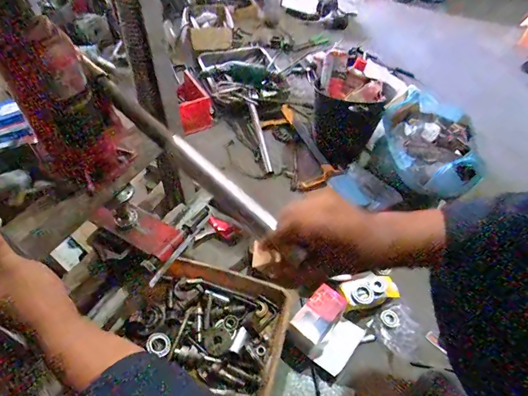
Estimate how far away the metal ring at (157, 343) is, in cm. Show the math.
Endpoints: (145, 344), (171, 344)
Real size ≈ 5.3 cm
Apparent size = 171 - 145 = 26 px
Focal length ≈ 340 px
Depth = focal length * real size / apparent size = 340 * 5.3 / 26 = 69.3 cm
